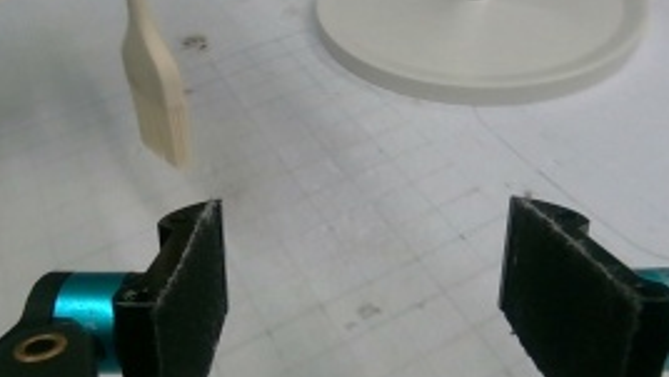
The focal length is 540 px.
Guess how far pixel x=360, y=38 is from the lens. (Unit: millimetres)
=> Somewhere near 338 millimetres.
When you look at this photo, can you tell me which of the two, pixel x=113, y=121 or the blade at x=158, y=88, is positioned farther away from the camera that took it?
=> Pixel x=113, y=121, I'd say.
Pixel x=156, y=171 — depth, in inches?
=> Close to 11.2 inches.
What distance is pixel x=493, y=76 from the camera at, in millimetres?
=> Close to 304 millimetres.
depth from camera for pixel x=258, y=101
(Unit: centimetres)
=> I'd estimate 32.0 centimetres.
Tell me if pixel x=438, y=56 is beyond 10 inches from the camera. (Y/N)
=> Y
